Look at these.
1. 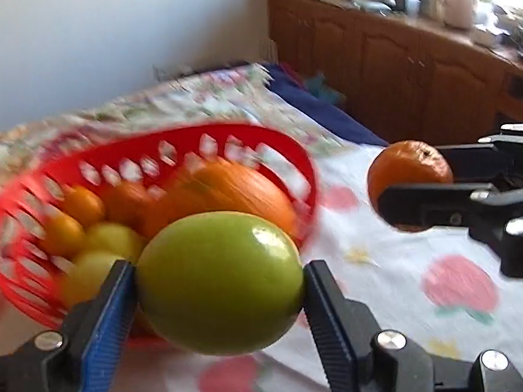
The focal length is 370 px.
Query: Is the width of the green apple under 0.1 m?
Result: yes
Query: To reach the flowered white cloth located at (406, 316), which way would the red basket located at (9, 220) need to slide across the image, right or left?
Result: right
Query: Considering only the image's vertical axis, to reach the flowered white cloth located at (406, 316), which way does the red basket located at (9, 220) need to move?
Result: down
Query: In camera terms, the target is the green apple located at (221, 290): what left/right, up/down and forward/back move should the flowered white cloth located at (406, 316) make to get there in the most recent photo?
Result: 0.151 m left, 0.084 m up, 0.159 m back
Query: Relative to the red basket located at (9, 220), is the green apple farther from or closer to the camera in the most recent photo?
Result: closer
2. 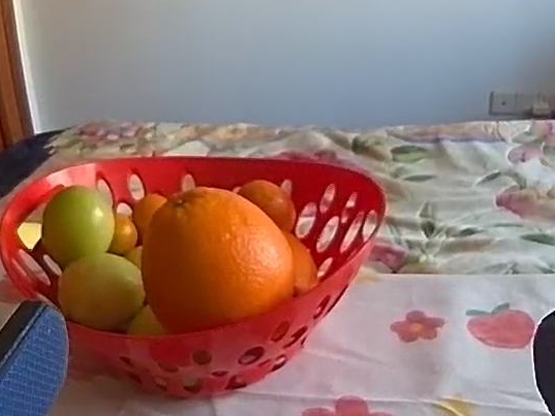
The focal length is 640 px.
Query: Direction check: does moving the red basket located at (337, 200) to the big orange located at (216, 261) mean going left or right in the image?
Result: left
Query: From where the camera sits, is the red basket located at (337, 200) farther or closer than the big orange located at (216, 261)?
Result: farther
